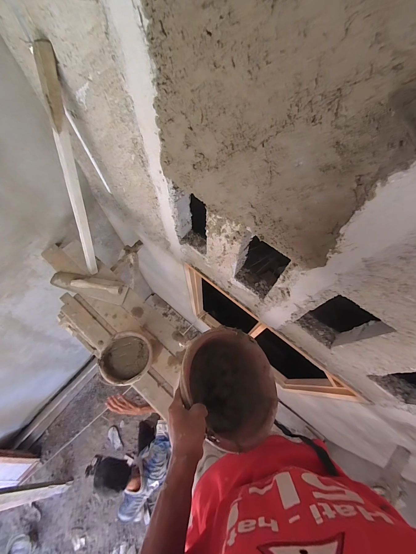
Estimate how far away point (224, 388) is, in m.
0.522
